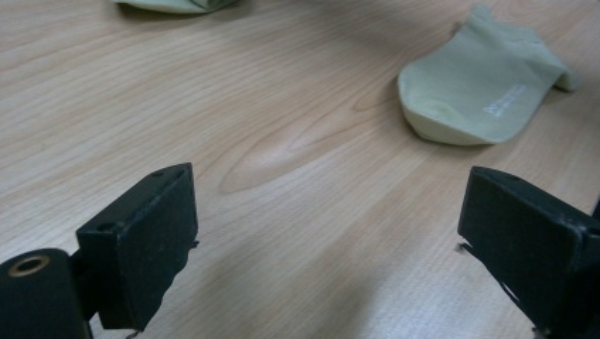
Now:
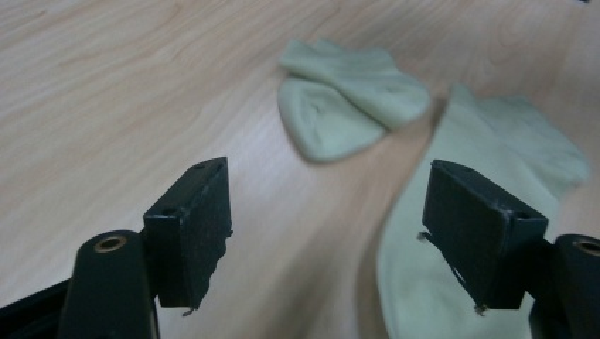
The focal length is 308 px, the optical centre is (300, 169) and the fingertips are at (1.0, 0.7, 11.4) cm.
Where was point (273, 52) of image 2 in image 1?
out of view
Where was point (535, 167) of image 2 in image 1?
[532, 65]
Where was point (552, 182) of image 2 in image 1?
[544, 74]
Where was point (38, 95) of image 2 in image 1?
out of view
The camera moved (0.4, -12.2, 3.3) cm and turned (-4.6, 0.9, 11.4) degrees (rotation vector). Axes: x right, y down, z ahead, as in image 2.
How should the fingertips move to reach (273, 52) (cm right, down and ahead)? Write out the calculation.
Same point in image 1: out of view, so can't triangulate
Estimated depth ≈ 22.4 cm
Right of the camera = (x - centre x) * depth / focal length = (273 - 300) * 22.4 / 308 = -2.0 cm
Down from the camera = (y - centre y) * depth / focal length = (52 - 169) * 22.4 / 308 = -8.5 cm
From the fingertips = (right, down, depth) - fingertips = (-2.0, -8.5, 22.4) - (1.0, 0.7, 11.4) = (-3.0, -9.2, 11.0) cm
Between the fingers? no
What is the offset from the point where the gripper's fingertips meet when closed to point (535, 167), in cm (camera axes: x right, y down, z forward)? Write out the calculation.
Same point in image 1: (532, 65)
Lens distortion: small
Without the rotation = (532, 65) rotated by (4.6, -0.9, -11.4) degrees = (505, -7)
Disparity in y = -7 - 167 = -174 px
Pixels from centre = -7 - 169 = -176 px
Depth = (focal length * move down - pixels from centre * move ahead) / disparity = (308 * (-12.2) - (-176) * 3.3) / (-174) = (-3757.6 - (-580.8)) / (-174) = -3176.8 / (-174) = 18.3 cm
Right of the camera ≈ 14.1 cm
Down from the camera ≈ -0.2 cm
From the fingertips = (right, down, depth) - fingertips = (14.1, -0.2, 18.3) - (1.0, 0.7, 11.4) = (13.1, -0.9, 6.9) cm
Between the fingers? no
